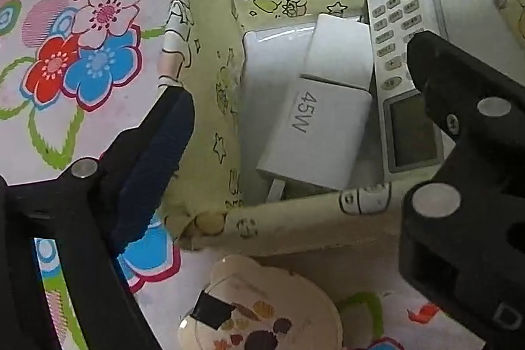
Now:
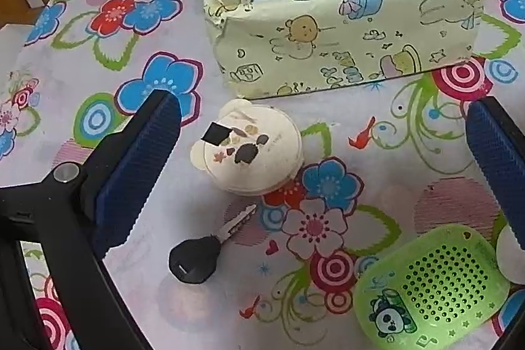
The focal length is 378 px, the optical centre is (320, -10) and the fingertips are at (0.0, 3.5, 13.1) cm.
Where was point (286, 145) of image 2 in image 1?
[319, 334]
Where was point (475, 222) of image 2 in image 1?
out of view
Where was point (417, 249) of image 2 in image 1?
out of view
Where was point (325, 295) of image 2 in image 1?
out of view
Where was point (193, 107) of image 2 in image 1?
[171, 251]
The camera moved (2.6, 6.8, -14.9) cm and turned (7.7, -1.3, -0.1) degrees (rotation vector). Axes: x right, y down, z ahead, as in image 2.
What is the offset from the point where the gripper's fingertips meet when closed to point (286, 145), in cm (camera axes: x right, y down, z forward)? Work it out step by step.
Same point in image 1: (319, 334)
Lens distortion: too large to triangulate
Depth by eye ≈ 24.8 cm
Right of the camera ≈ -2.4 cm
Down from the camera ≈ 10.8 cm
From the fingertips = (right, down, depth) - fingertips = (-2.4, 10.8, 24.8) - (0.0, 3.5, 13.1) = (-2.4, 7.3, 11.7) cm
Would the fingertips close on that exact spot? no
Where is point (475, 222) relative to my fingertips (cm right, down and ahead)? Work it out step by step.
Same point in image 1: out of view, so can't triangulate
Depth by eye ≈ 19.5 cm
Right of the camera ≈ 10.0 cm
Down from the camera ≈ 14.9 cm
From the fingertips = (right, down, depth) - fingertips = (10.0, 14.9, 19.5) - (0.0, 3.5, 13.1) = (10.0, 11.4, 6.4) cm
Would the fingertips close on that exact spot? no
